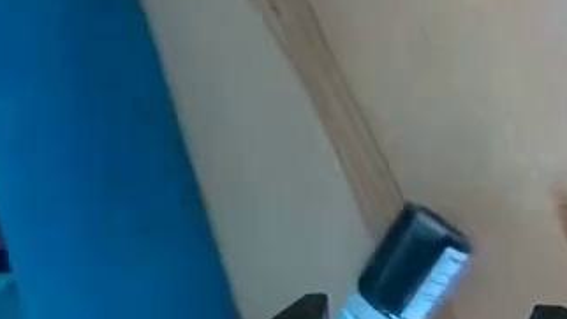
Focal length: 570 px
relative depth the spot at pixel (319, 221) wrt the dark bottle at pixel (402, 275) (centimetres): 3.0
the spot at pixel (353, 66) depth (from camera) (centimetres): 15.2
the spot at pixel (208, 279) distance from viewpoint (centimetres): 15.5
the spot at pixel (233, 163) camera distance (centimetres): 16.7
